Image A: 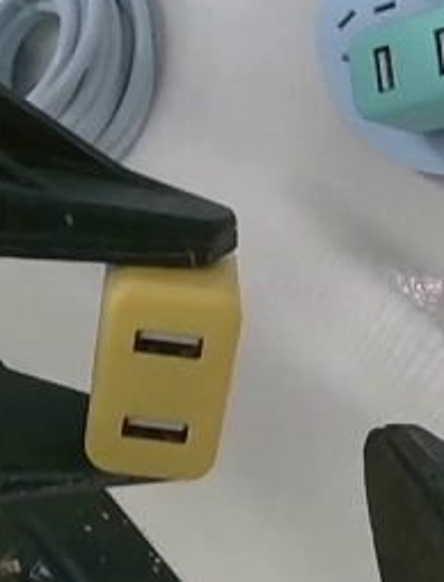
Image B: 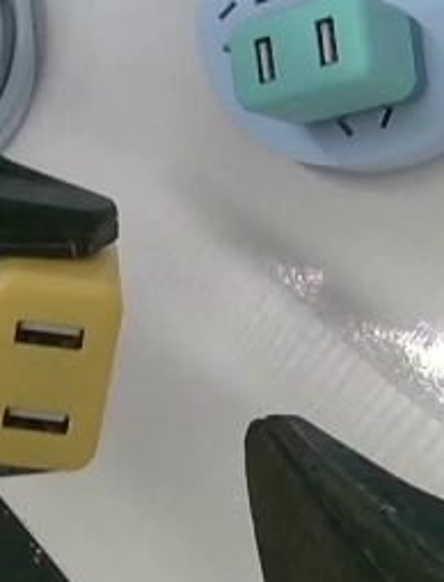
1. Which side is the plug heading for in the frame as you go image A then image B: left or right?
left
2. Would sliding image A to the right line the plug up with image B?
no
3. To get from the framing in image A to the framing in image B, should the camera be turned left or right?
right
